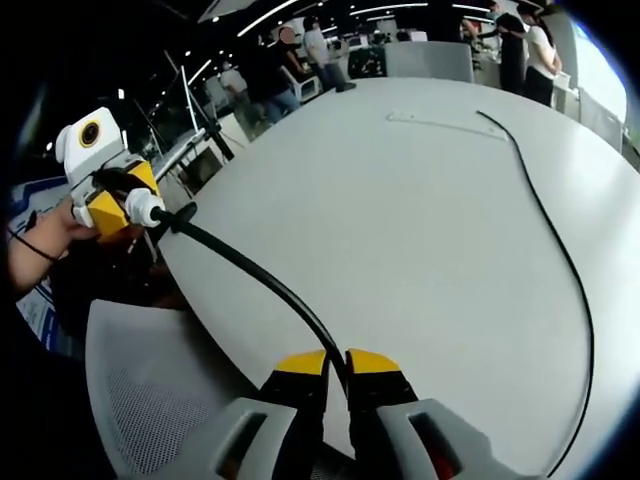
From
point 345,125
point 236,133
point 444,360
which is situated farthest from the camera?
point 236,133

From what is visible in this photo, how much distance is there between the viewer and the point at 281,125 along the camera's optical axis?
0.66 meters

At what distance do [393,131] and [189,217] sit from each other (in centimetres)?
53.3

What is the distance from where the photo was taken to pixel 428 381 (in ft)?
0.47

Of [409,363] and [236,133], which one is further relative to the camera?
[236,133]

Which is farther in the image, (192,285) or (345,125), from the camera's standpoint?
(345,125)

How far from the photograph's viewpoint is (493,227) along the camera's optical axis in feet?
0.67

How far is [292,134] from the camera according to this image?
55.8cm

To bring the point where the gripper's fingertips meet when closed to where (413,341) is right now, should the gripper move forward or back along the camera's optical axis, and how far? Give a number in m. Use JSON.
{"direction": "forward", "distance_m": 0.046}

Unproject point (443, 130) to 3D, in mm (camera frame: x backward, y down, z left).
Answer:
(-356, -254, -247)

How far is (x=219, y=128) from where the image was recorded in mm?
625

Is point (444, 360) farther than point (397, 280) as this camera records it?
No

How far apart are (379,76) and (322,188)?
2536mm

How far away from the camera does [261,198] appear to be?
1.280ft

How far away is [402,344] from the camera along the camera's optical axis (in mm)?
174

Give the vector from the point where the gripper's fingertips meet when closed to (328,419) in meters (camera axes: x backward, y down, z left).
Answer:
(-0.024, 0.097, 0.005)

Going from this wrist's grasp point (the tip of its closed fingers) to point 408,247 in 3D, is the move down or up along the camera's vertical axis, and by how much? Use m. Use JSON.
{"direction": "up", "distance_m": 0.063}

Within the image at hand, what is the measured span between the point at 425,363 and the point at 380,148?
14.38 inches

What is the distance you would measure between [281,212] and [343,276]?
0.551 ft

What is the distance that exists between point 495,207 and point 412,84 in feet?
2.47

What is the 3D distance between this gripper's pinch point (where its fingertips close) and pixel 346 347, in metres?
0.07

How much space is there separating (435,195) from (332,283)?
185 millimetres

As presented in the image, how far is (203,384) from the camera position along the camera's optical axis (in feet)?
0.66

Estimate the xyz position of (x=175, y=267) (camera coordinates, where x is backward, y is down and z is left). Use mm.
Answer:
(-364, 41, 328)

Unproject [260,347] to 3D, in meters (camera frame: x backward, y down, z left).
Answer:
(-0.214, 0.113, 0.078)

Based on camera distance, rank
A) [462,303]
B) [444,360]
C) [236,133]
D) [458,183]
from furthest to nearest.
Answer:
[236,133]
[458,183]
[462,303]
[444,360]

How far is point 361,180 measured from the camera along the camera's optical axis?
326mm
